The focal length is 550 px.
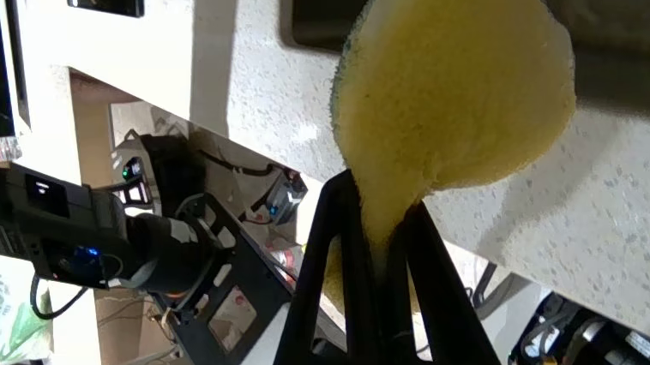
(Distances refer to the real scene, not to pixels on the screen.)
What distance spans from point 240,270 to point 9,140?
1.04 meters

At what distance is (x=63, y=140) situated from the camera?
1.21 meters

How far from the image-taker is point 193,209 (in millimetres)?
695

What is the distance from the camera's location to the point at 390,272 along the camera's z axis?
0.353ft

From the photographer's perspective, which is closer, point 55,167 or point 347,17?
point 347,17

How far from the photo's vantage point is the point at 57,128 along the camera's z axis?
47.80 inches

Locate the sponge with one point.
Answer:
(452, 66)

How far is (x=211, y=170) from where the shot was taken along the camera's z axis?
244.4cm

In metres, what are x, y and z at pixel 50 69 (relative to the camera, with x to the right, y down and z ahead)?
(-0.581, -0.238, 1.172)

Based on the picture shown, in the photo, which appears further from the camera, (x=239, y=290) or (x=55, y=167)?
(x=55, y=167)

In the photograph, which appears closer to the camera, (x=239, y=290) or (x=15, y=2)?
(x=239, y=290)

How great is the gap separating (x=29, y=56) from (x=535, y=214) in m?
1.24

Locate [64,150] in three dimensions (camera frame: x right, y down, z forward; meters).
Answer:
(-0.577, -0.071, 1.221)

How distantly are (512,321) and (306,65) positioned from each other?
2.648 feet

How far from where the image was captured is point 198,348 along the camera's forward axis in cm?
62.1

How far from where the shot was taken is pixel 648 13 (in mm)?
424

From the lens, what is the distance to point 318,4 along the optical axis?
0.48 m

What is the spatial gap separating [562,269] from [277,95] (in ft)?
0.93
